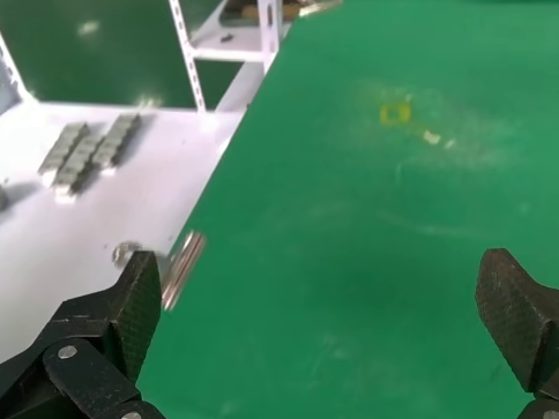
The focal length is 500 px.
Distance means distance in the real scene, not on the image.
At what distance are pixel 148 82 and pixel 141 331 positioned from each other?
7.647ft

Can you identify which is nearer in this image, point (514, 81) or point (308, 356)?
point (308, 356)

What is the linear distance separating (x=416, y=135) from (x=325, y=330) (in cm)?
23.7

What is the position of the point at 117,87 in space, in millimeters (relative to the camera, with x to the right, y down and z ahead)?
(-736, -552, 2302)

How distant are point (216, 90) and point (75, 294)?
1688 millimetres

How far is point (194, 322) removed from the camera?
358 millimetres

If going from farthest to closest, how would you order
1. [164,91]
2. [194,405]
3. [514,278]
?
[164,91] → [194,405] → [514,278]

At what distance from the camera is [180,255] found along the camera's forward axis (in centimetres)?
40.3

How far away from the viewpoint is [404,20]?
2.183ft

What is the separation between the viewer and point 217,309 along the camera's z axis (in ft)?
1.199

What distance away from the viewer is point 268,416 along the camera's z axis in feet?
1.002

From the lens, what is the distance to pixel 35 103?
800mm

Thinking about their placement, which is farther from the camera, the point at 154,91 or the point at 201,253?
the point at 154,91

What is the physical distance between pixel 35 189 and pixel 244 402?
46.0 cm

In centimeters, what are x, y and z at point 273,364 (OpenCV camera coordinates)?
(-0.4, 10.4, 33.1)

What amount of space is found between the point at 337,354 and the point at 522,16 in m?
0.546

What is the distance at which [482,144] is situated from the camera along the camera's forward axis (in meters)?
0.476

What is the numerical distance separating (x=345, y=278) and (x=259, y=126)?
0.214m

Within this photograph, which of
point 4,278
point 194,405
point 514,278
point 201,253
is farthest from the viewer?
point 4,278

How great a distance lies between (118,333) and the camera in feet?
0.391

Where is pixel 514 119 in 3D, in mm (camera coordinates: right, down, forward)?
(233, -89, 501)

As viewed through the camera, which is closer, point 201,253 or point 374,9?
point 201,253

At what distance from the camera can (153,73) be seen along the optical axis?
2363mm
